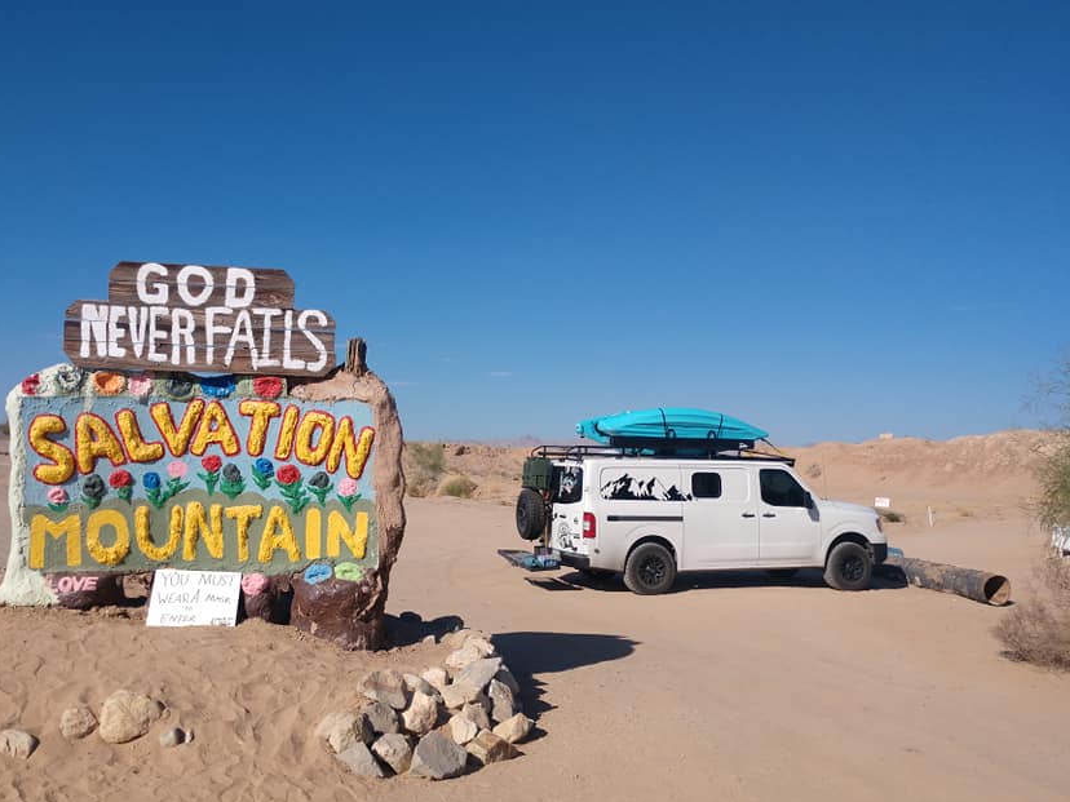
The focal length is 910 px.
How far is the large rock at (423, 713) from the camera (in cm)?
681.2
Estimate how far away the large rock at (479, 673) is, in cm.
744.1
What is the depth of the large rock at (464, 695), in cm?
720.3
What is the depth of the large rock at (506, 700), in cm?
732.0
